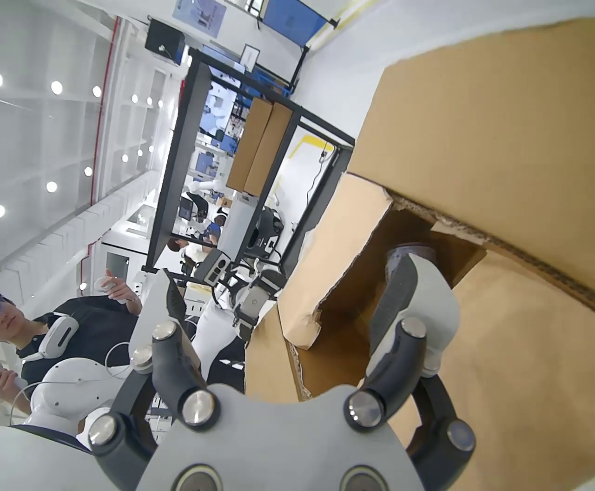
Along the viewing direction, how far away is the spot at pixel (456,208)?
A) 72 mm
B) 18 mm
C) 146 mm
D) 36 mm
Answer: C
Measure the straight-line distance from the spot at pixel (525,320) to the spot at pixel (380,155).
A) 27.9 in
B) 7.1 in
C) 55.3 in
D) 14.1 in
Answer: B
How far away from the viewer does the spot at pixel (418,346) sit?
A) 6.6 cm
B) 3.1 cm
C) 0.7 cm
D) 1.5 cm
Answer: A
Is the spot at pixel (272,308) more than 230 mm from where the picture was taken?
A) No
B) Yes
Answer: B
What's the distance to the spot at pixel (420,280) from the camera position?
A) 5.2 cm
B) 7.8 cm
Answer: B
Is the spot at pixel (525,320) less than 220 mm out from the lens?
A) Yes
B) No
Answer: A
